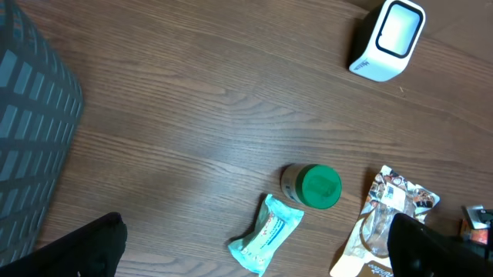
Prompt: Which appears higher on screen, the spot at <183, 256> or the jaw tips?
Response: The jaw tips.

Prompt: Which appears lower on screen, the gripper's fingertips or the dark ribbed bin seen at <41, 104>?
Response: The gripper's fingertips.

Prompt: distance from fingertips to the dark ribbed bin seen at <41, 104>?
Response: 268 mm.

